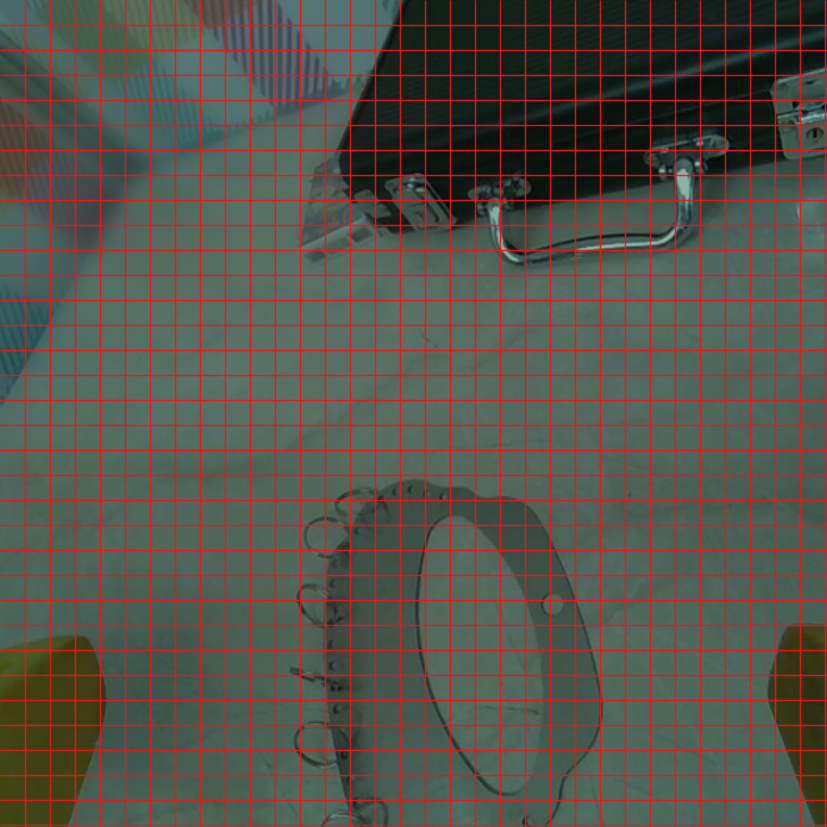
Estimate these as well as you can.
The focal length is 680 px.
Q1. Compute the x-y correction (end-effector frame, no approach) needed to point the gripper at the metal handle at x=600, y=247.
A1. Right: 82 millimetres and up: 2 millimetres

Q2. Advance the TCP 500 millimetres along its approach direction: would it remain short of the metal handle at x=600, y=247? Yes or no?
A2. No

